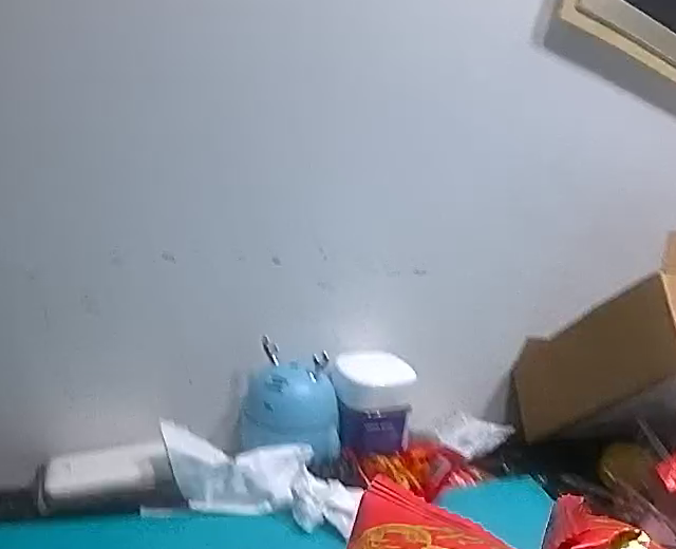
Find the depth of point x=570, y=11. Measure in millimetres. 563 mm
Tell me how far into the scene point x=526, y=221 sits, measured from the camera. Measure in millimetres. 638 mm
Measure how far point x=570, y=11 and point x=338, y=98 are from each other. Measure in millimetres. 240 mm
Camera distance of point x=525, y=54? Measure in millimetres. 588 mm
